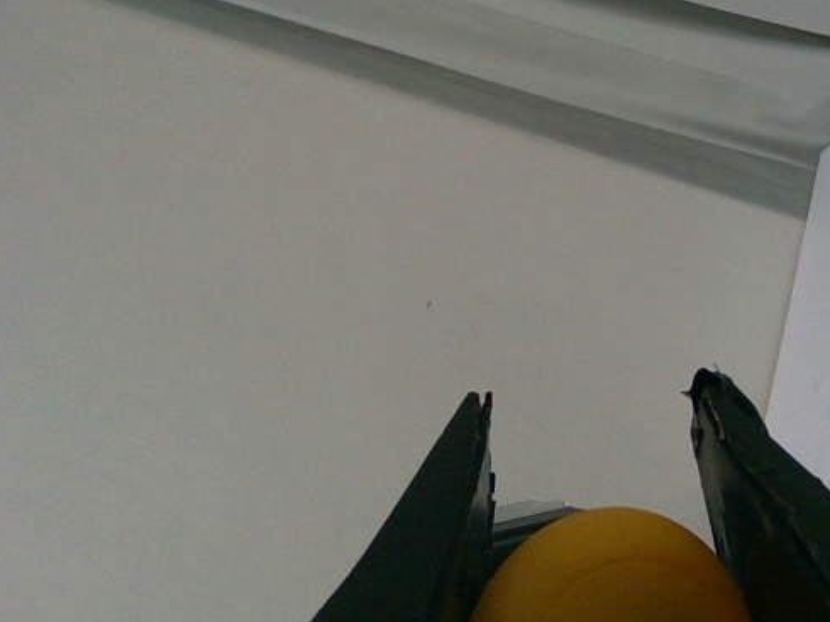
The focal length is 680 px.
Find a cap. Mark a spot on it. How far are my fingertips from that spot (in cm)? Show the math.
Where the fingertips would meet: pixel (562, 404), depth ≈ 10.0 cm
Cap: pixel (610, 583), depth ≈ 7.1 cm
Ahead = object depth − fingertip depth = 7.1 − 10.0 = -2.9 cm
Right of the fingertips ≈ 0.3 cm
Down from the fingertips ≈ 1.3 cm
Straight-line distance = √(ahead² + right² + down²) = √((-2.9)² + 0.3² + 1.3²) = 3.2 cm
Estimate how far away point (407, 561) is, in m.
0.07
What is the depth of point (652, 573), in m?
0.07
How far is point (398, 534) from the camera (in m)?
0.07
